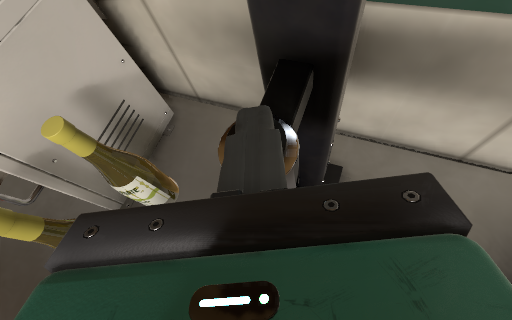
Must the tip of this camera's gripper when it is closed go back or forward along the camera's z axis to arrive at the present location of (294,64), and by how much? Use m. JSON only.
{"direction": "forward", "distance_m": 0.050}

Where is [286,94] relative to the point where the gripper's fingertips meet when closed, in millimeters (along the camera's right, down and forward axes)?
(23, -26, 40)

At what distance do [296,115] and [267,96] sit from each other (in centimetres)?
2.8

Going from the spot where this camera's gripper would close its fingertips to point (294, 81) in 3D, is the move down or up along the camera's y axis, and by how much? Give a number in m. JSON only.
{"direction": "up", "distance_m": 0.037}

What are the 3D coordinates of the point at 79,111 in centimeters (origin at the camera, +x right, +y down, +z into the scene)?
(-29.1, -8.0, 43.4)

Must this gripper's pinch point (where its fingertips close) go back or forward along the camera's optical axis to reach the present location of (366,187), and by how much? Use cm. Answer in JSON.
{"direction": "back", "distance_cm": 8.8}

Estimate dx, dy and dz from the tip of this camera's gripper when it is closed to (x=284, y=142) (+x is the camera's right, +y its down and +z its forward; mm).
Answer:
(18, 13, 1)

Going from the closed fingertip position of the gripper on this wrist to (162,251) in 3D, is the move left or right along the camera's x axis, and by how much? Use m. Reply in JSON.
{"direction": "left", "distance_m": 0.025}

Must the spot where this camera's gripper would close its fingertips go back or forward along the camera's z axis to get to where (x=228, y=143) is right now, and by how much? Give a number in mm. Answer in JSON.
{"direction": "back", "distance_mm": 35}

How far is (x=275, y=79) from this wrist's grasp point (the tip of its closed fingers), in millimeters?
64

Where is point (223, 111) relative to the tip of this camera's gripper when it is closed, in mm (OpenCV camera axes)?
(-81, -96, 489)

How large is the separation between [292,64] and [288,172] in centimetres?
9.8

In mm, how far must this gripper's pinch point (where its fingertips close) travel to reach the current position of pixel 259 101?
445

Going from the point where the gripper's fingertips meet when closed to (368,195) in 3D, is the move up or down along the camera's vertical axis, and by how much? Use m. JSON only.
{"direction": "down", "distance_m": 0.034}

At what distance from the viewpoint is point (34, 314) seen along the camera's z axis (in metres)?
0.06

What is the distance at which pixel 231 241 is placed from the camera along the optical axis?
0.223ft

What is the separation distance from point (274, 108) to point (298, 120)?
24mm

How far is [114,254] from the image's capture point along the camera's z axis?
0.07m

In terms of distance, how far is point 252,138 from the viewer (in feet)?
0.42

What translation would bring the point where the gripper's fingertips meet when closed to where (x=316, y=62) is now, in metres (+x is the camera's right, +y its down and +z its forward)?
(0.049, -0.054, 0.049)
